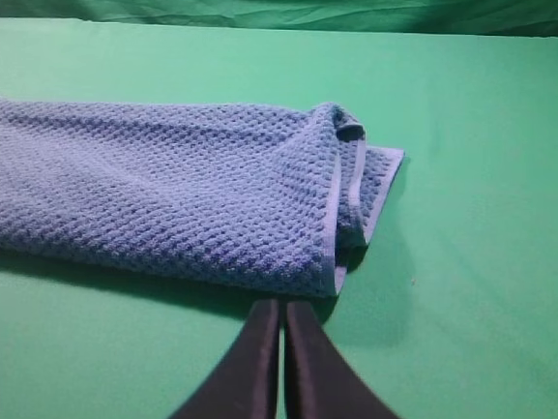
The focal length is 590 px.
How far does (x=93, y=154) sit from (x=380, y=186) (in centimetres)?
21.3

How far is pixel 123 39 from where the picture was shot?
77.1 cm

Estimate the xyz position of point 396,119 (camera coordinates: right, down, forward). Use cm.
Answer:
(9.9, -7.6, 50.1)

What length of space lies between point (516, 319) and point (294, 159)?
16.2cm

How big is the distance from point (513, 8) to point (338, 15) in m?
0.215

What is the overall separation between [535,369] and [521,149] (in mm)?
213

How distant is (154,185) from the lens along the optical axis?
0.385 metres

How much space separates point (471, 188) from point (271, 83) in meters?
0.258

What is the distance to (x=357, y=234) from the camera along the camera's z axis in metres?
0.329

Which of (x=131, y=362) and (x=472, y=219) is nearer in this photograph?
(x=131, y=362)

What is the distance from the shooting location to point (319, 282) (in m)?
0.295

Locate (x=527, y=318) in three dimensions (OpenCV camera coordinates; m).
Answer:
(0.130, 0.057, 0.311)

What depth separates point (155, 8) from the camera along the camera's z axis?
0.888 meters

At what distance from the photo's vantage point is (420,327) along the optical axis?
0.307 m

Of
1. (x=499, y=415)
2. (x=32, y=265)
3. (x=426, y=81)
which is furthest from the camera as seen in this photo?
(x=426, y=81)

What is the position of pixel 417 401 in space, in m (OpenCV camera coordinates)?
(0.064, 0.089, 0.273)

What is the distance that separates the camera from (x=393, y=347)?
296 millimetres

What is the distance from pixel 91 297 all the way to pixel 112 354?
0.149 feet

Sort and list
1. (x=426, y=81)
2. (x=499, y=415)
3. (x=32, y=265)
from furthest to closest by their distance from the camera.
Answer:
(x=426, y=81), (x=32, y=265), (x=499, y=415)

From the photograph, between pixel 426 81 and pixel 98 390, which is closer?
pixel 98 390

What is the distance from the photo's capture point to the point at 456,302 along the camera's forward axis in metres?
0.321

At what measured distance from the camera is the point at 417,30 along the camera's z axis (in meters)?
0.773
